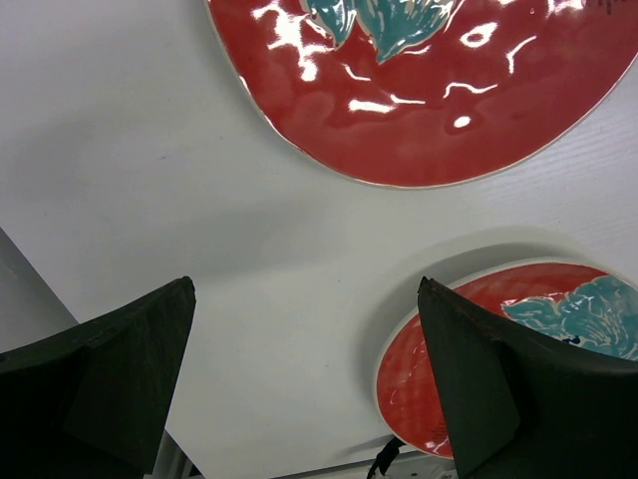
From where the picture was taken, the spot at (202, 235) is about 264 mm away.
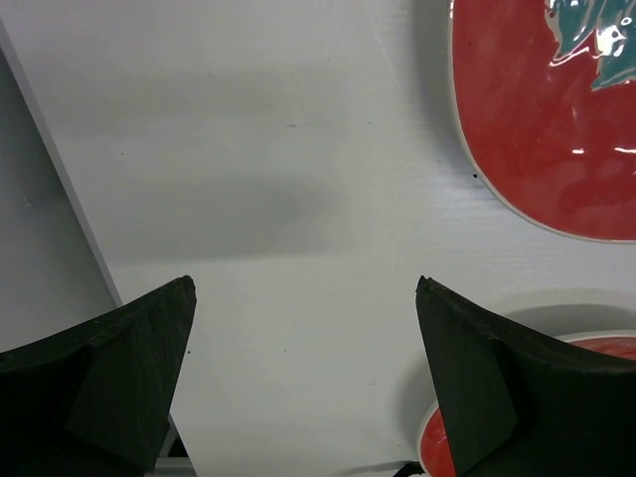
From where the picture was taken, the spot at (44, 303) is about 302 mm away.
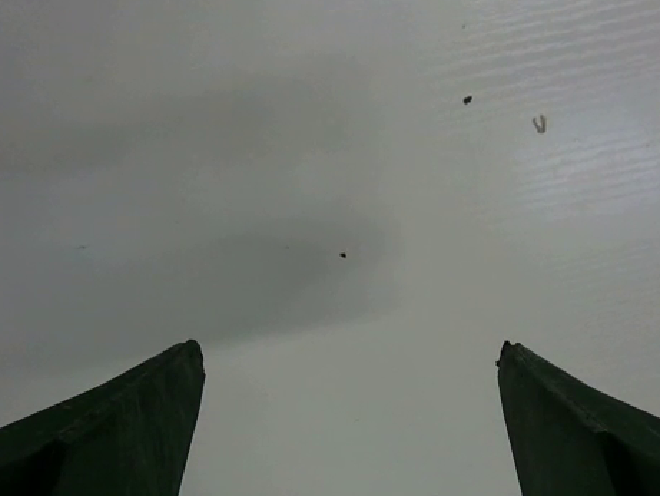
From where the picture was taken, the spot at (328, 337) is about 245 mm away.
